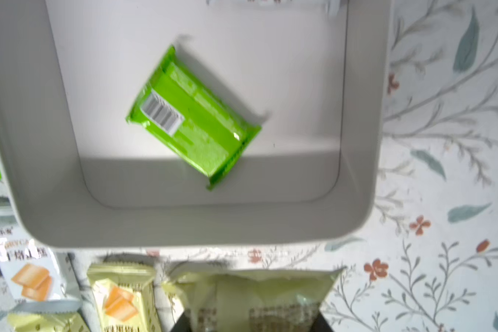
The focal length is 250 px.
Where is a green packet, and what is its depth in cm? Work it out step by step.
Location: (177, 109)
Edges: (168, 146), (212, 93)
Apparent size = √((212 - 168)² + (146 - 93)²) = 69 px
Physical size ≈ 4.3 cm
Depth = focal length · physical size / apparent size = 250 · 4.3 / 69 = 15.6 cm
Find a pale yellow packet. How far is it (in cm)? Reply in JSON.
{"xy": [121, 281], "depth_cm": 18.8}
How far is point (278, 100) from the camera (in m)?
0.166
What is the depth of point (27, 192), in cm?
13.5
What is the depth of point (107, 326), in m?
0.199
